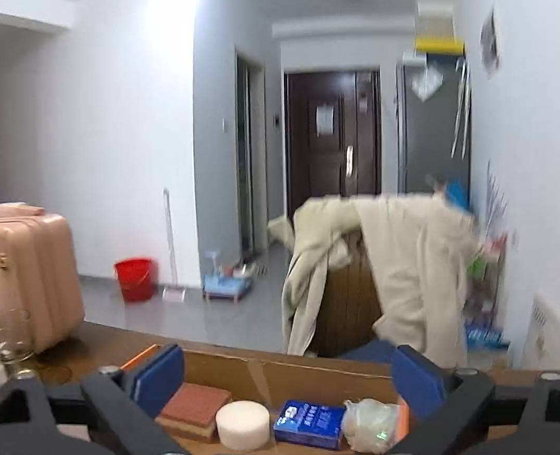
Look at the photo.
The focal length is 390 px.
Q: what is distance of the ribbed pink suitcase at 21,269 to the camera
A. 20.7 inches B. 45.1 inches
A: A.
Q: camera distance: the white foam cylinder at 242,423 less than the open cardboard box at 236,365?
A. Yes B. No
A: A.
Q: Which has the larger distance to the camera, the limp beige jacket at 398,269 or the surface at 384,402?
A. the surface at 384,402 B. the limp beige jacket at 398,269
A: B.
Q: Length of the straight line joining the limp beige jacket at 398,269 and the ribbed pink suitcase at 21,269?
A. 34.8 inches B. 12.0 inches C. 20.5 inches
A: A.
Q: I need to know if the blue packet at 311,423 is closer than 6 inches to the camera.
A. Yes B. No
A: B.
